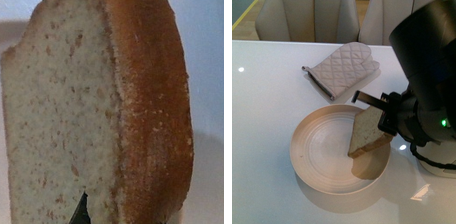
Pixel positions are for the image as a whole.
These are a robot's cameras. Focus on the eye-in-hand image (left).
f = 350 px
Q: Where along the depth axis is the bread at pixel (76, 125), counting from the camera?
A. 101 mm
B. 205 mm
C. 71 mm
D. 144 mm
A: A
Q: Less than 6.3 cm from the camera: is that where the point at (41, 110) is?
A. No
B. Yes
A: A
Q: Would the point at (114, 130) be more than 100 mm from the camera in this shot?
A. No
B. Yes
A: A
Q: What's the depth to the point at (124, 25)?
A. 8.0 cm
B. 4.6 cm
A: A
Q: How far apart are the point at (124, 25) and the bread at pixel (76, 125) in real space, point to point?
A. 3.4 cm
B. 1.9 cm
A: A
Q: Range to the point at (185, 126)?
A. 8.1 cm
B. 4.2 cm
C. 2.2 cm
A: A
